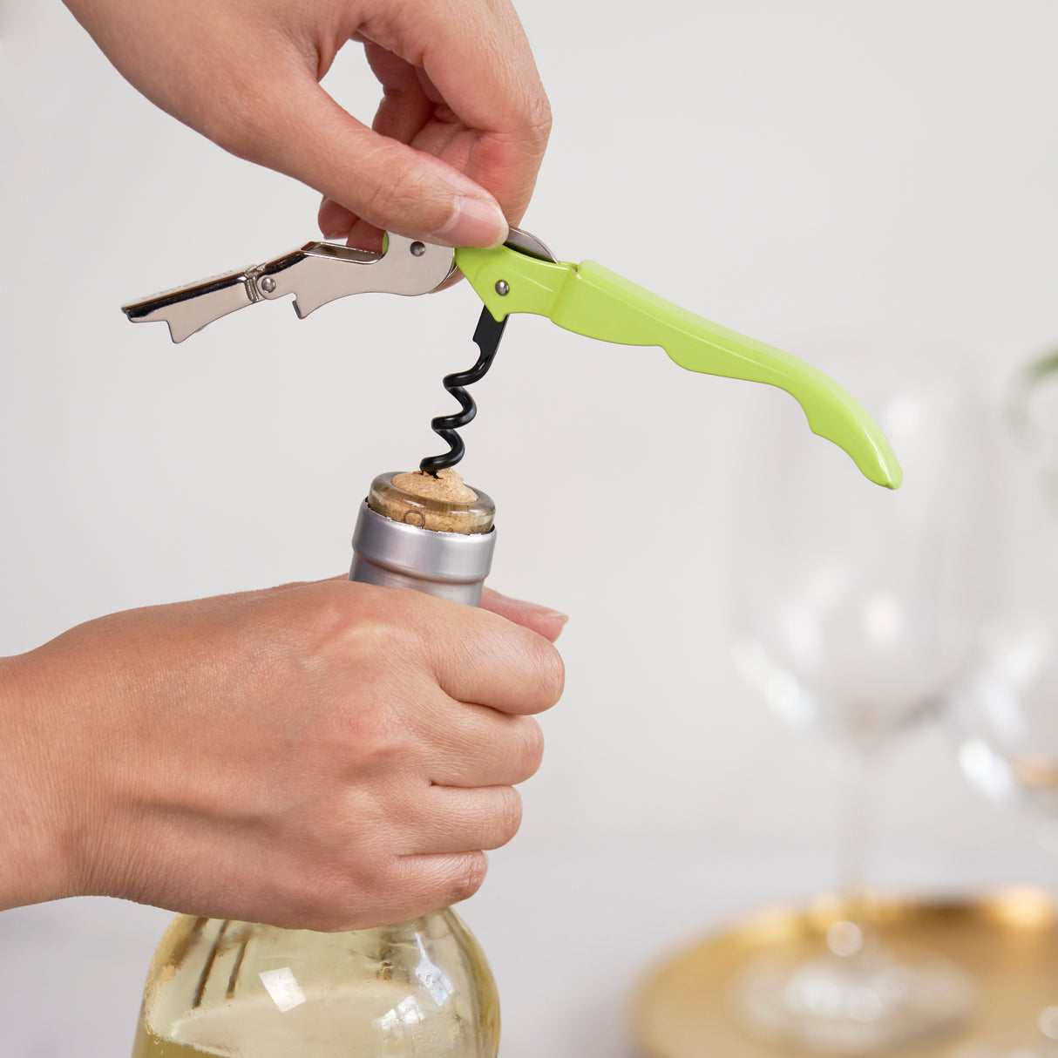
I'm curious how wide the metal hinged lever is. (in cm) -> I'd put it at 1.5 cm.
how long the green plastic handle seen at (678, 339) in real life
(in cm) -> It's about 11.1 cm long.
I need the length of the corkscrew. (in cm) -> It comes to about 17.8 cm.
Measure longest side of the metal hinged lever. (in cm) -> Maybe 7.8 cm.
